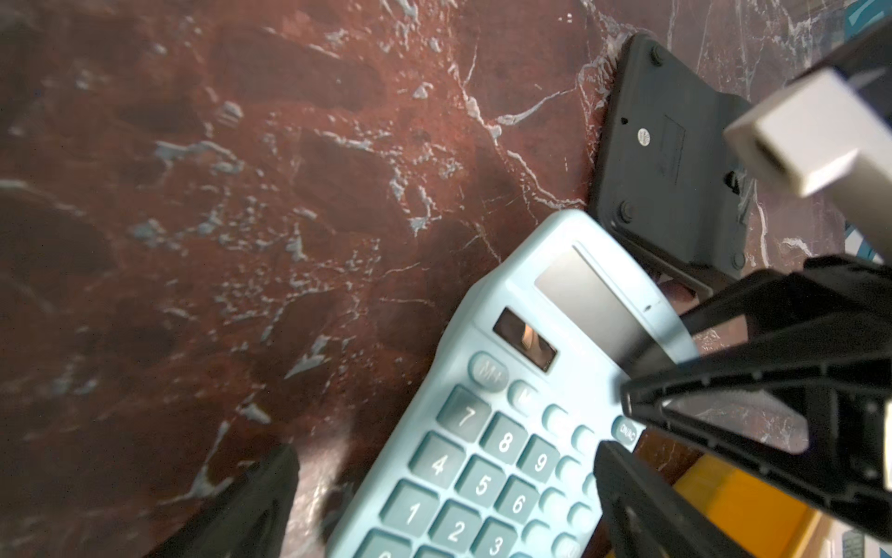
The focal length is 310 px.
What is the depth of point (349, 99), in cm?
11.1
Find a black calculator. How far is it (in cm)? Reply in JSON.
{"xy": [666, 146], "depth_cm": 18.1}
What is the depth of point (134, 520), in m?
0.085
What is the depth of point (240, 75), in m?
0.096
